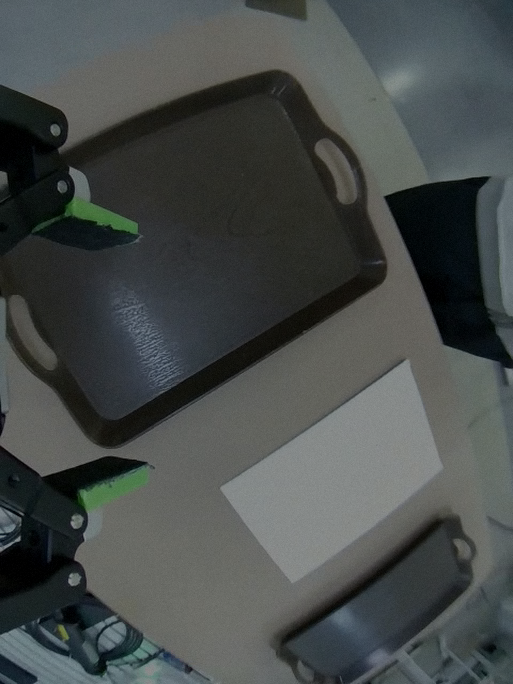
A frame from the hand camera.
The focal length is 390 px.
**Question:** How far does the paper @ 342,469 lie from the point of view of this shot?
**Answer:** approximately 48.6 cm

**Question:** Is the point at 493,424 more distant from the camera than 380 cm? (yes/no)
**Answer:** no

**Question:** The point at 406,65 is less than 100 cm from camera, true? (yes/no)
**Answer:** no

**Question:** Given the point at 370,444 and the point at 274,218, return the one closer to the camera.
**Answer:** the point at 274,218

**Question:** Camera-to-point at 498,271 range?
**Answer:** approximately 48.9 cm

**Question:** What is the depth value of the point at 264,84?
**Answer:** approximately 37.6 cm

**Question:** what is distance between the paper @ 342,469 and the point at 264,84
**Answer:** approximately 49.0 cm

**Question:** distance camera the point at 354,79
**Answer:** approximately 138.8 cm

